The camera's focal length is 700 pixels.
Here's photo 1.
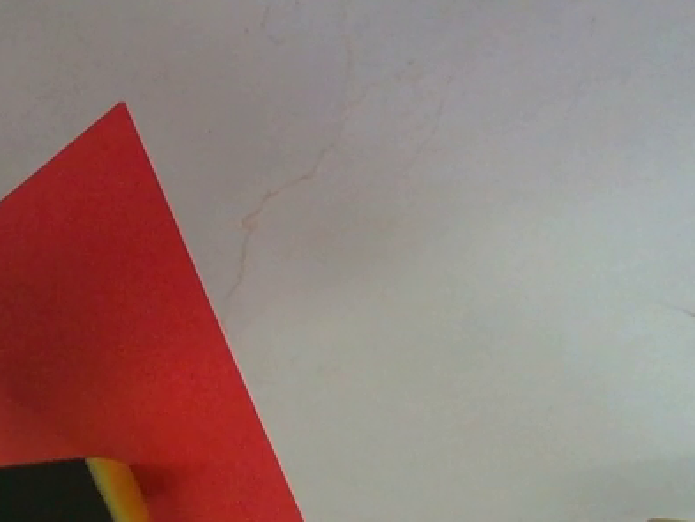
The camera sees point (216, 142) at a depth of 16.7 centimeters.
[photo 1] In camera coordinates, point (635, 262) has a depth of 12.9 centimeters.
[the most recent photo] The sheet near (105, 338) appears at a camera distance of 20.1 centimeters.
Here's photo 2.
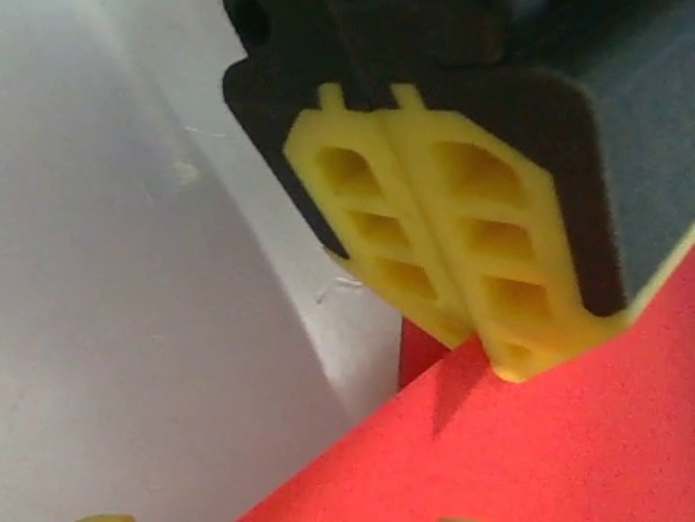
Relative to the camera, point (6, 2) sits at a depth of 15.1 centimeters.
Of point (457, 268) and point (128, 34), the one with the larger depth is point (128, 34).
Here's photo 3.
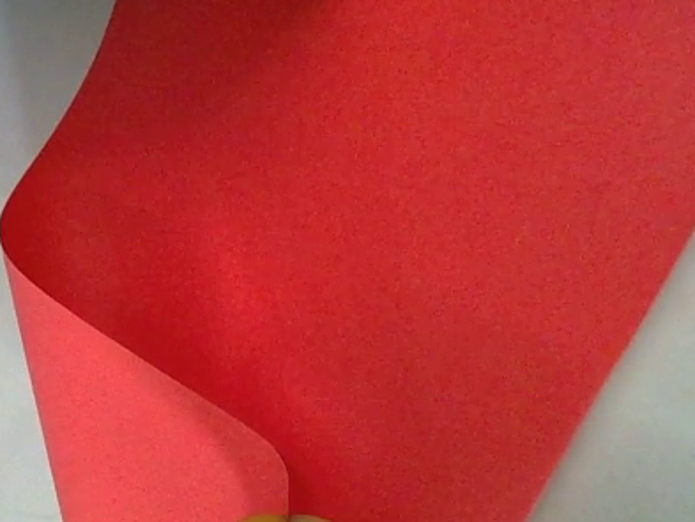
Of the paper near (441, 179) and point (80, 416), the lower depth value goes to the paper near (441, 179).
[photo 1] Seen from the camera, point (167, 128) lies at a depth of 17.4 centimeters.
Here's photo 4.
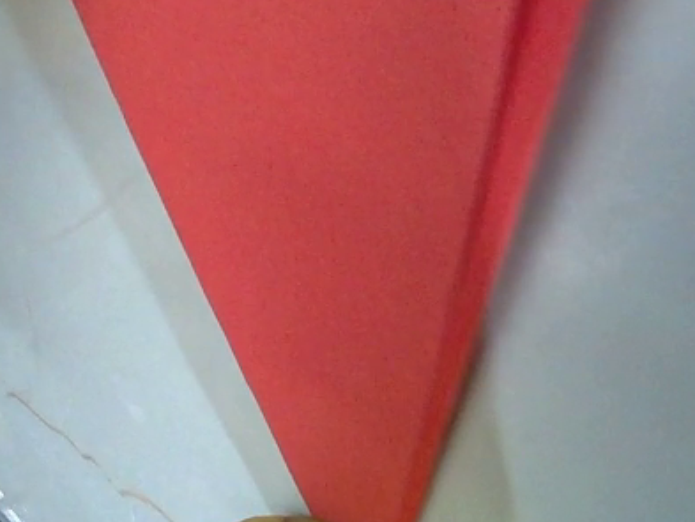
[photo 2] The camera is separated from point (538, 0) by 6.4 centimeters.
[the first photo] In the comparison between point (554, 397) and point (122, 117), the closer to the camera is point (554, 397).
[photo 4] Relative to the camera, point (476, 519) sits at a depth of 7.0 centimeters.
